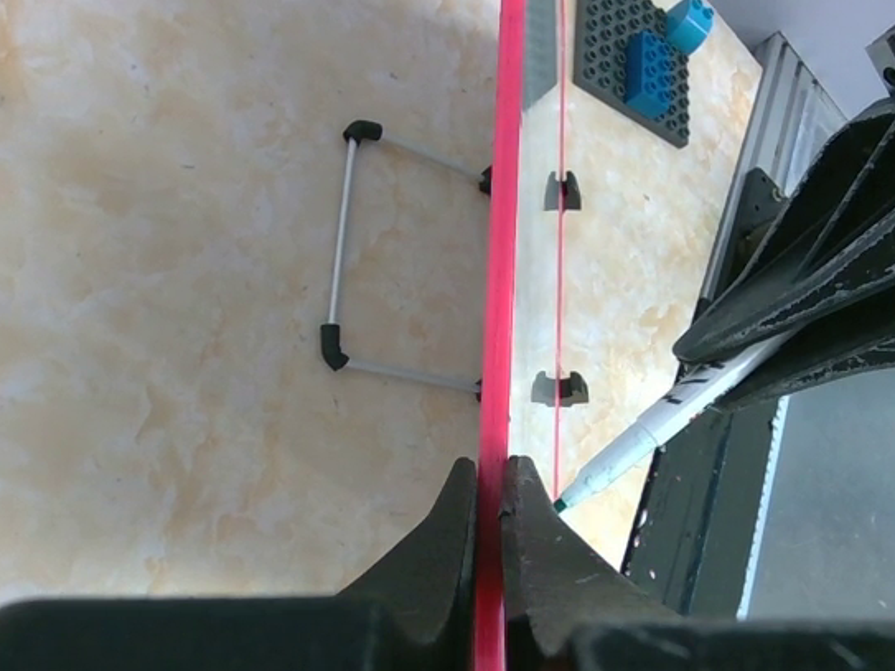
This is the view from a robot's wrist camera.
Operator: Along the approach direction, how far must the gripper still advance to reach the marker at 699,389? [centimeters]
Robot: 3.7 cm
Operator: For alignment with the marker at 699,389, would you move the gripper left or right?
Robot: right
